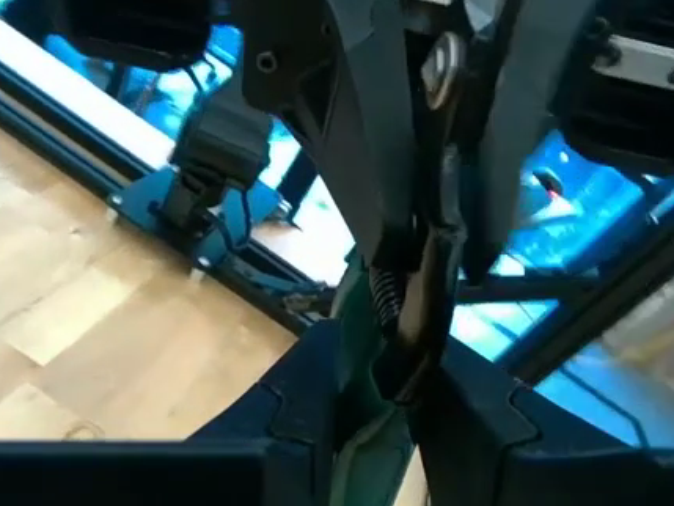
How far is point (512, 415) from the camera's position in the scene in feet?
0.215

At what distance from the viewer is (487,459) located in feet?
0.204

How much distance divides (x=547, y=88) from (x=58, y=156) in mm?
542

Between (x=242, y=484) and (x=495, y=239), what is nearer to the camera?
(x=242, y=484)

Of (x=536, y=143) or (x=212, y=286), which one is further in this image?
(x=212, y=286)

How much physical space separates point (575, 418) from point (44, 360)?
1.302ft

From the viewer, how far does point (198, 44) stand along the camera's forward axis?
14.7 centimetres

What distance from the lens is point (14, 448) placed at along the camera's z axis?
1.36 inches

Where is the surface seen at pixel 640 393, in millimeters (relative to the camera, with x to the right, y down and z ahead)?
(1763, 818, 2984)

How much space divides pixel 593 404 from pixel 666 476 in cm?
299.3

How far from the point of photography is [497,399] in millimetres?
70

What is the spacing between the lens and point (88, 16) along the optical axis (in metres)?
0.134

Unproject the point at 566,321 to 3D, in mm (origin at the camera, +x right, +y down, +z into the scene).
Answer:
(199, 59, 445)

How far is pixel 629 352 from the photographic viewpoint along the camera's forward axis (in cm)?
317.3

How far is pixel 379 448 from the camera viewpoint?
0.291ft

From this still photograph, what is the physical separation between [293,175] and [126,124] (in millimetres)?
495

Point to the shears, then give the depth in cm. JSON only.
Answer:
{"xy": [396, 302], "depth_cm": 8.6}

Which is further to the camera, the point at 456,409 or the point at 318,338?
the point at 318,338
